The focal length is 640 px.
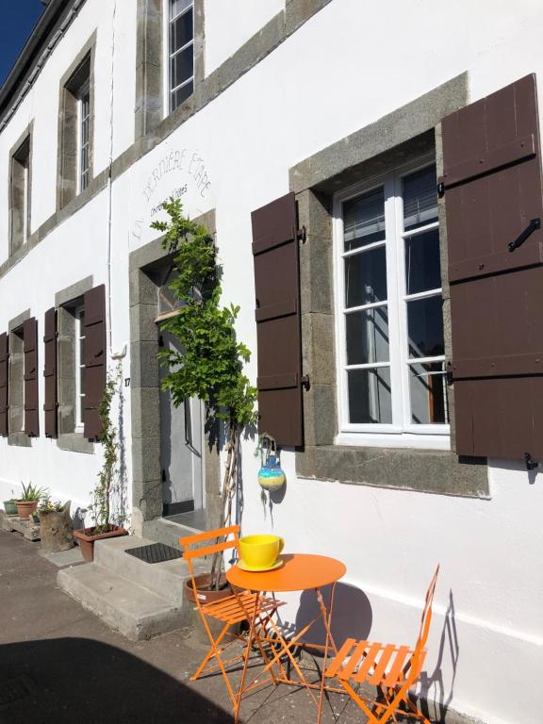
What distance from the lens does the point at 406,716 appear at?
9.73ft

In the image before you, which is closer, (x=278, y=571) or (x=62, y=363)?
(x=278, y=571)

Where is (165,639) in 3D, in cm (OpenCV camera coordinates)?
(-67, 177, 405)

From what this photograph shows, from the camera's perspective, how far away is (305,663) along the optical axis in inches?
144

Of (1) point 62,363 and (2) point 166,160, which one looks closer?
(2) point 166,160

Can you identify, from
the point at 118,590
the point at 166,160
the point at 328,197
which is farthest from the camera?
the point at 166,160

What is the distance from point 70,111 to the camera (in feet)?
26.6

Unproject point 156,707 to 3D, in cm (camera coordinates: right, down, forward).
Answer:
(-58, 175, 323)

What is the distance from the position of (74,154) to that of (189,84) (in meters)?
2.85

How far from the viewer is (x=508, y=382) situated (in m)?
2.72

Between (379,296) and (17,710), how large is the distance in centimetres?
292

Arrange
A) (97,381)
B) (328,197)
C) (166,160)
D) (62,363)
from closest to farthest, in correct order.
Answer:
(328,197) < (166,160) < (97,381) < (62,363)

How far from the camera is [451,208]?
118 inches

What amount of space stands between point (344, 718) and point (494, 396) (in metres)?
1.68

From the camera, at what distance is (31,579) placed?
5668mm

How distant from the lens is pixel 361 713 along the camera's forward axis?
10.0 feet

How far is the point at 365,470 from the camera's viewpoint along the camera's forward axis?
3.42 metres

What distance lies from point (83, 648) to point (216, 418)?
5.49 ft

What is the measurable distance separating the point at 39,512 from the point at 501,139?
5903mm

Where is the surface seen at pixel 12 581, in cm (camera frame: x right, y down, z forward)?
(-229, 194, 564)

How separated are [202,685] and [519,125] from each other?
318 cm

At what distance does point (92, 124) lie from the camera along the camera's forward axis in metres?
7.19

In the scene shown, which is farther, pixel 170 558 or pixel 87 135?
pixel 87 135
